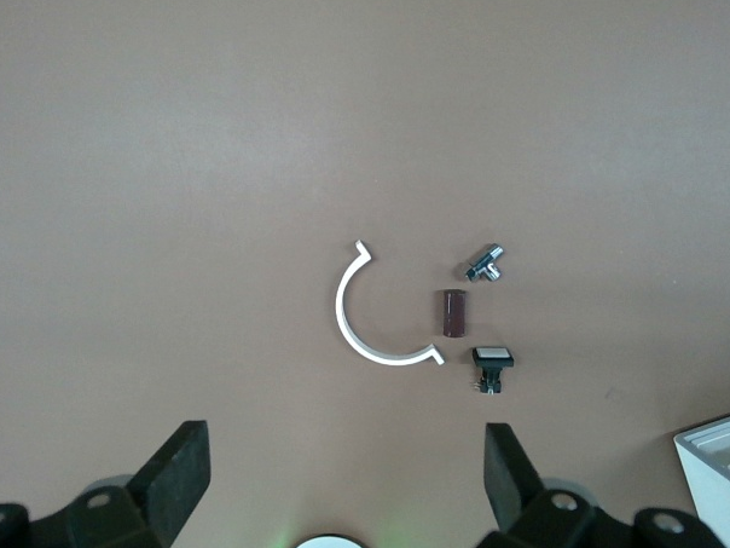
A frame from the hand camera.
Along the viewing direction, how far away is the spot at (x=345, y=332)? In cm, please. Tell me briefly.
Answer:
Close to 62.9 cm.
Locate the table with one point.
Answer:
(x=342, y=473)
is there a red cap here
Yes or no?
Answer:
no
